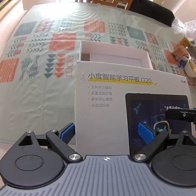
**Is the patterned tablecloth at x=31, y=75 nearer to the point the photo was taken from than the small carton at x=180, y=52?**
yes

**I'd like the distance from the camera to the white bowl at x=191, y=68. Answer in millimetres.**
about 441 millimetres

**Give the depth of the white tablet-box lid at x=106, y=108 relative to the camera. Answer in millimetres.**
about 139 millimetres

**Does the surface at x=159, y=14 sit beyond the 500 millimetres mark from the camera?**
yes

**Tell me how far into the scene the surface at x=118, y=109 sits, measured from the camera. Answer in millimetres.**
about 142 millimetres

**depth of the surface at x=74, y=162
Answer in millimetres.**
about 58 millimetres

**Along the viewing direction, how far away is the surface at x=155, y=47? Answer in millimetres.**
about 496 millimetres

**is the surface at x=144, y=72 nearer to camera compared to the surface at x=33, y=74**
yes

